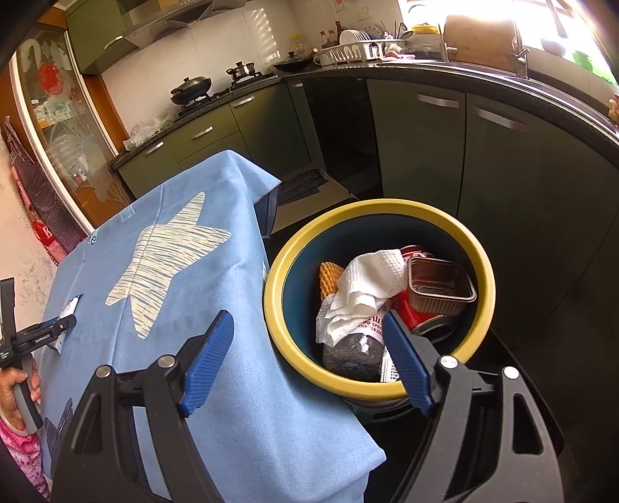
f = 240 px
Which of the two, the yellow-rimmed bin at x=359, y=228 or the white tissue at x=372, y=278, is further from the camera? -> The yellow-rimmed bin
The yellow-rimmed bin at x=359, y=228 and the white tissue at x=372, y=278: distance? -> 76 millimetres
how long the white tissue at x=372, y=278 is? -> 123 millimetres
